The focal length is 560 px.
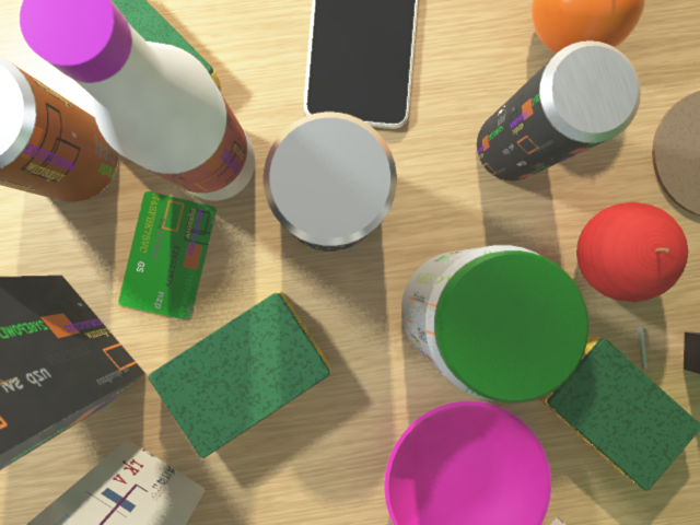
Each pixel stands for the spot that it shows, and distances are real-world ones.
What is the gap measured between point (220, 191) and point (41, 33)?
20.2 cm

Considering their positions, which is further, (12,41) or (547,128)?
(12,41)

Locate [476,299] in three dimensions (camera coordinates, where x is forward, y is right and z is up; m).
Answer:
(0.286, 0.065, -0.019)

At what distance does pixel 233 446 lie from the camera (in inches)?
16.06

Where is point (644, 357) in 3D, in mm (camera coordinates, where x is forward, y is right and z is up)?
(416, 221, -71)

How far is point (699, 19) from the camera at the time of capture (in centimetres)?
42.5

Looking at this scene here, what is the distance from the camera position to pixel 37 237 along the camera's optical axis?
0.405m

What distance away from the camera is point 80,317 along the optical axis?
0.380 meters

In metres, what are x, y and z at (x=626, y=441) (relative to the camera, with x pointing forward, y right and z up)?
(0.392, 0.195, -0.126)

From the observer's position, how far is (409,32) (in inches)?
16.08

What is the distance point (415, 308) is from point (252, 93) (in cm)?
20.3

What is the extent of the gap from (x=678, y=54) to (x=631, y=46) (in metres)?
0.037

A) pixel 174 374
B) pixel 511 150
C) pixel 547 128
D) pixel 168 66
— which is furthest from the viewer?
pixel 174 374

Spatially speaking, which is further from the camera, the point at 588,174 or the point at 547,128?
the point at 588,174

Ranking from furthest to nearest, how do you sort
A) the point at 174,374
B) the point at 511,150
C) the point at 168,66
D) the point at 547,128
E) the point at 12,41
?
the point at 12,41
the point at 174,374
the point at 511,150
the point at 547,128
the point at 168,66

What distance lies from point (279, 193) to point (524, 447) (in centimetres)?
25.3

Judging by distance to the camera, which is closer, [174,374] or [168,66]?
[168,66]

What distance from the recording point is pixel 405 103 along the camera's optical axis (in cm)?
40.8

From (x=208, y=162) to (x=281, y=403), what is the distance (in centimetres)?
17.1

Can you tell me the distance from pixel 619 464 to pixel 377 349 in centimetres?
18.7

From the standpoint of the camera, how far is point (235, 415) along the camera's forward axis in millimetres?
377

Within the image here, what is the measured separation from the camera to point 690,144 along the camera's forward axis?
1.377 ft

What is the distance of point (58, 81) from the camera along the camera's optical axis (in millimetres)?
407
